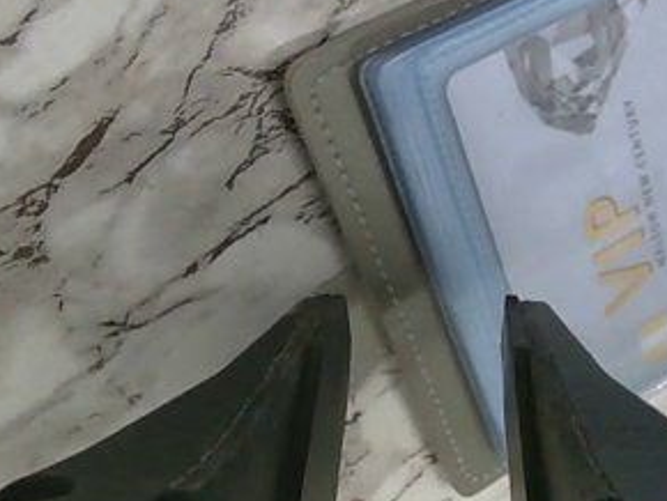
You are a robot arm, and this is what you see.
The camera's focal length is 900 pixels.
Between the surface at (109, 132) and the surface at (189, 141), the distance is 12 mm.
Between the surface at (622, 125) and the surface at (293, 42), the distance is 60 mm.
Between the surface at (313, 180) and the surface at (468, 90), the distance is 31 mm.
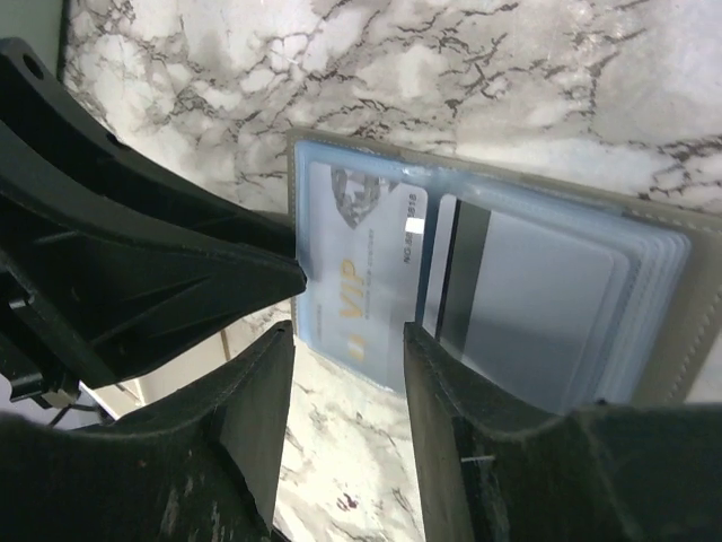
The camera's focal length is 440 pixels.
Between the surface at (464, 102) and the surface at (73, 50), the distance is 311 mm.
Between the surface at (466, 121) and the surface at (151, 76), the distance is 203 mm.
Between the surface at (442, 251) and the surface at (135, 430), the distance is 104 mm.
